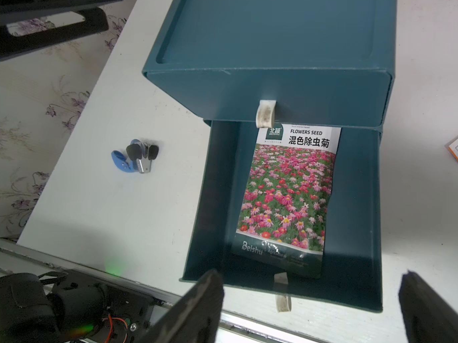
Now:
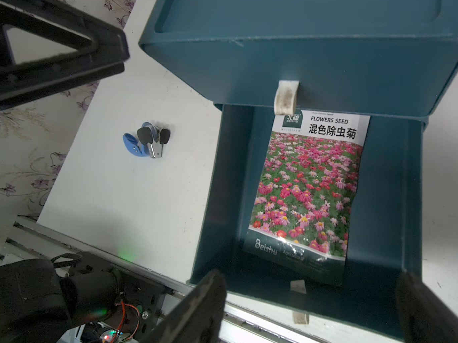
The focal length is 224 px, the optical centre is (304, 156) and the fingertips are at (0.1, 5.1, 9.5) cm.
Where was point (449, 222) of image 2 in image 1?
[414, 218]
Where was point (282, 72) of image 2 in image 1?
[262, 94]
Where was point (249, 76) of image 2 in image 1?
[234, 97]
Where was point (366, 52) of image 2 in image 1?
[323, 78]
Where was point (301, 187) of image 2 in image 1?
[283, 192]
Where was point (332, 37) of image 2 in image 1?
[297, 68]
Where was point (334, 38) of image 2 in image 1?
[298, 69]
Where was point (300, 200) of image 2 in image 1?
[282, 204]
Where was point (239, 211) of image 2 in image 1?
[227, 217]
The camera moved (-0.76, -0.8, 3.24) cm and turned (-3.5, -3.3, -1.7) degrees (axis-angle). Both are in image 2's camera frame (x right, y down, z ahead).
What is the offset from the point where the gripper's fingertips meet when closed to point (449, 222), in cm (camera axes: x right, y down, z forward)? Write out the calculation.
Match in image 1: (414, 218)
Lens distortion: small
Corrected for the turn = (414, 218) rotated by (3.5, 3.3, 1.7) degrees = (427, 209)
Parallax in x = 427 - 449 = -22 px
Pixels from centre = 427 - 304 = 123 px
Depth = (focal length * move right - pixels from centre * move ahead) / parallax = (224 * (-0.76) - 123 * 3.24) / (-22) = (-170.24 - 398.52) / (-22) = -568.76 / (-22) = 25.9 cm
Right of the camera ≈ 16.8 cm
Down from the camera ≈ 7.1 cm
From the fingertips = (right, down, depth) - fingertips = (16.8, 7.1, 25.9) - (0.1, 5.1, 9.5) = (16.7, 2.0, 16.4) cm
If I closed now, would that point be between the fingertips? no
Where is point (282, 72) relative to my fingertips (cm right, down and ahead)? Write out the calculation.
Match in image 1: (262, 94)
Lens distortion: small
Corrected for the turn = (262, 94) rotated by (3.5, 3.3, 1.7) degrees = (277, 79)
Parallax in y = 79 - 72 = 7 px, too small to triangulate
Depth by eye ≈ 14.1 cm
Right of the camera ≈ -1.4 cm
Down from the camera ≈ -4.9 cm
From the fingertips = (right, down, depth) - fingertips = (-1.4, -4.9, 14.1) - (0.1, 5.1, 9.5) = (-1.5, -10.0, 4.6) cm
If I closed now, would that point be between the fingertips? no
